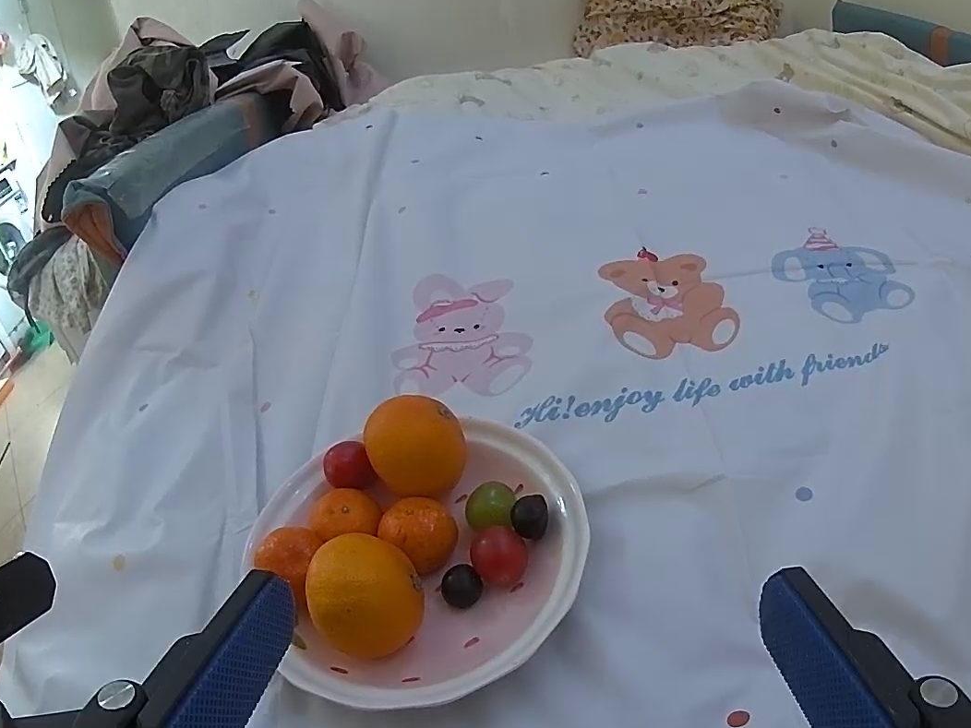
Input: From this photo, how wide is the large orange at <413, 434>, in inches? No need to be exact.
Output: approx. 2 inches
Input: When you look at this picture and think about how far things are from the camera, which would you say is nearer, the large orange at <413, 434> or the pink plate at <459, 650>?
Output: the pink plate
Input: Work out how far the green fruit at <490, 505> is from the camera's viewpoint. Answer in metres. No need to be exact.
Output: approx. 0.31 metres
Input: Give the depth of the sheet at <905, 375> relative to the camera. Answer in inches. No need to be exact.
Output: approx. 13 inches
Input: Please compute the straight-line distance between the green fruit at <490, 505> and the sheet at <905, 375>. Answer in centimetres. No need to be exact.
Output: approx. 30 centimetres
